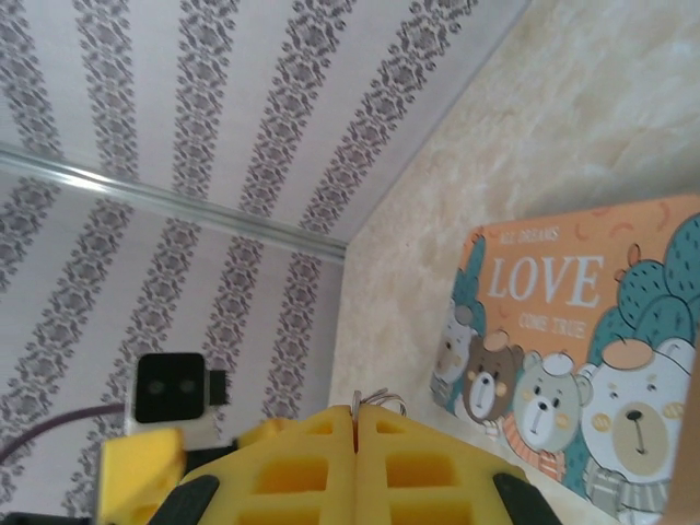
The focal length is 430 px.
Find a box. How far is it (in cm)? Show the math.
Position in the image: (567, 350)
Edges: (565, 214), (565, 485)
Span in pixels = 485 - 214 = 271 px
Actual span: about 13.0 cm
Depth = focal length * actual span / span in pixels = 430 * 13.0 / 271 = 20.6 cm
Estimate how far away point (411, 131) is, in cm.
68.7
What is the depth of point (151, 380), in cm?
25.5
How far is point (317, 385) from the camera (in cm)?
85.2
